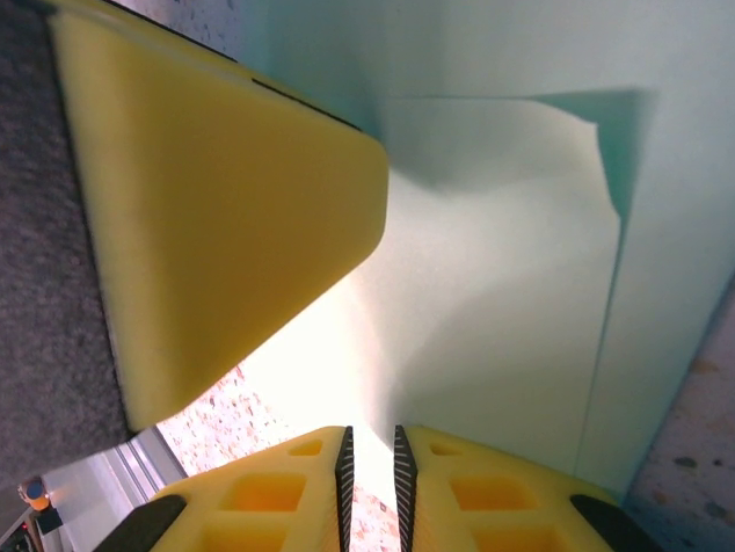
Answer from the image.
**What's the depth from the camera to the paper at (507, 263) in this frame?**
68 millimeters.

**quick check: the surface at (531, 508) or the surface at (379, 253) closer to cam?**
The surface at (531, 508).

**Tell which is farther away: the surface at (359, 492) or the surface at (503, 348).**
The surface at (359, 492).

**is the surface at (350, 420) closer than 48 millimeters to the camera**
Nope.

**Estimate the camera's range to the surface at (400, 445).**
84 millimeters.

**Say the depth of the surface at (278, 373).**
123 millimeters.

